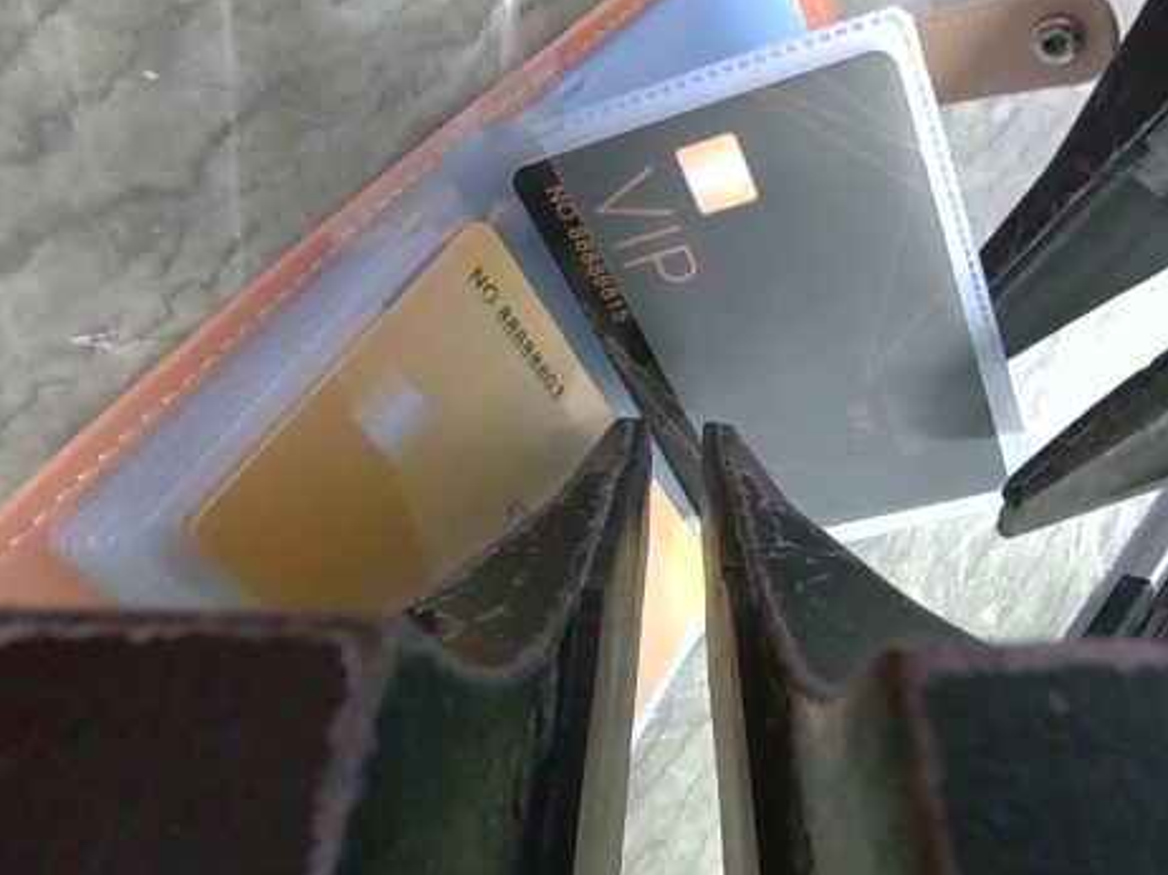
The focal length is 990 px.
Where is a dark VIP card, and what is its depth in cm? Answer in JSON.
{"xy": [749, 249], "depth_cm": 14.0}
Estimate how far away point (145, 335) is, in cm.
11.6
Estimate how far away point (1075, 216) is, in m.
0.145
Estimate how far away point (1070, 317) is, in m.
0.170
